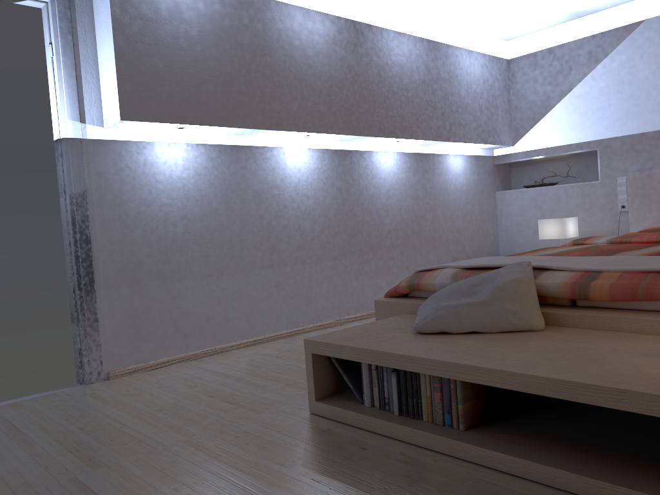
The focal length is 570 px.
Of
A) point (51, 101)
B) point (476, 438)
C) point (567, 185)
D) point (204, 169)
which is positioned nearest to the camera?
point (476, 438)

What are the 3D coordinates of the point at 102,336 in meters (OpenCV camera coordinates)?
(-1.23, 0.48, 3.10)

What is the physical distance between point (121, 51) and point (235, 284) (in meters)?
1.52

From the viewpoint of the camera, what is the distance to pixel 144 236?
327 cm

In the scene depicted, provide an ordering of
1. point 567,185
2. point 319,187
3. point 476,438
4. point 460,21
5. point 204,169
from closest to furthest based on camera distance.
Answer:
point 476,438
point 204,169
point 319,187
point 460,21
point 567,185

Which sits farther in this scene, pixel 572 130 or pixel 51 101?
pixel 572 130

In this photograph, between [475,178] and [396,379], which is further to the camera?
[475,178]

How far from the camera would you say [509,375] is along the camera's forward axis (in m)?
1.62

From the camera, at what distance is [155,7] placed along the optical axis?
3.10 metres

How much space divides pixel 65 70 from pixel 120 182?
24.9 inches

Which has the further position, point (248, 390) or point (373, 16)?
point (373, 16)

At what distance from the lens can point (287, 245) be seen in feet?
13.0

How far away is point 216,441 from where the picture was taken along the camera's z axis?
2.09 m

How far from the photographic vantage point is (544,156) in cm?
532

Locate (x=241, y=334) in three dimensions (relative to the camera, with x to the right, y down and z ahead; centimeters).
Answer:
(-57, 56, 369)

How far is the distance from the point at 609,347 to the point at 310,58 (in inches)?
109

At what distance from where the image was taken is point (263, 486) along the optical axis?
169cm

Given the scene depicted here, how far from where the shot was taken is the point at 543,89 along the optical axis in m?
5.27

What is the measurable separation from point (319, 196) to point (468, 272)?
1.73 meters

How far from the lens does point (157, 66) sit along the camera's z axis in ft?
10.2

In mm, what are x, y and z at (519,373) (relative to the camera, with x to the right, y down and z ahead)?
(530, 352, 1596)

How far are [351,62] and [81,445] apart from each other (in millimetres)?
3044

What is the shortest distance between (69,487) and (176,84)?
7.11ft
